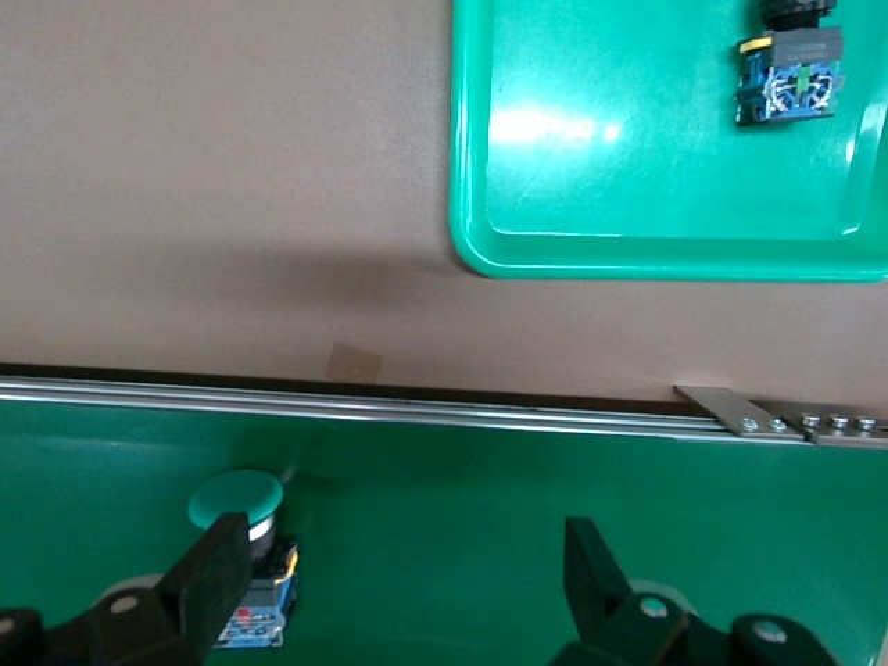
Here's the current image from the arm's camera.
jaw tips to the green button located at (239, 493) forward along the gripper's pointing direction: 3.1 inches
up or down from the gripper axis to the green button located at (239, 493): down
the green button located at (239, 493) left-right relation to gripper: left
